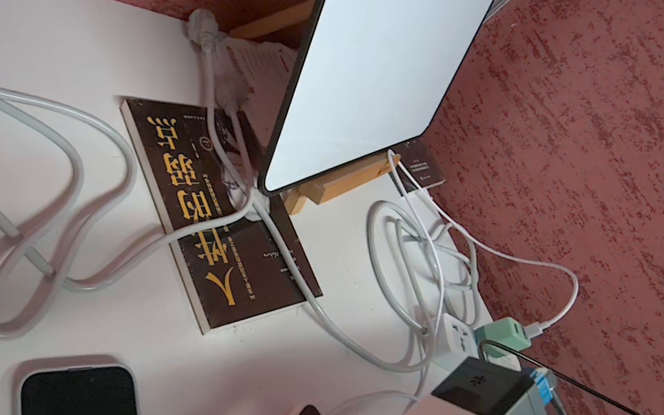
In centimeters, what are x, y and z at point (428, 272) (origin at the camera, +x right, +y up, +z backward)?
(12.5, -8.6, -65.7)

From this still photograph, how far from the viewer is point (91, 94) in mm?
386

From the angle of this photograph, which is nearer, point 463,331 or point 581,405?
point 463,331

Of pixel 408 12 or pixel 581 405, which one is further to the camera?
pixel 581 405

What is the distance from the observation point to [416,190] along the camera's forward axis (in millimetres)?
734

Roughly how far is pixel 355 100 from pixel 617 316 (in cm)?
50.1

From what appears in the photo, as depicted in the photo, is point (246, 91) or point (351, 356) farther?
point (246, 91)

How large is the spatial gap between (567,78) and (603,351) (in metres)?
0.364

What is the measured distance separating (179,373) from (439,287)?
0.415m

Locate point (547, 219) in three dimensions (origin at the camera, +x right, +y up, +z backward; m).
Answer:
(0.309, -0.023, -0.759)

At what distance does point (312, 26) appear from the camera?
13.23 inches

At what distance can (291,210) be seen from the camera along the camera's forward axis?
1.644 ft

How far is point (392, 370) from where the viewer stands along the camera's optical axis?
497mm

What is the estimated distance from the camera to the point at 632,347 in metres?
0.698

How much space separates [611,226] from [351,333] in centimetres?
43.2

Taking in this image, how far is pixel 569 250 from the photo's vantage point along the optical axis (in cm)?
74.2

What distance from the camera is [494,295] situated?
798 millimetres
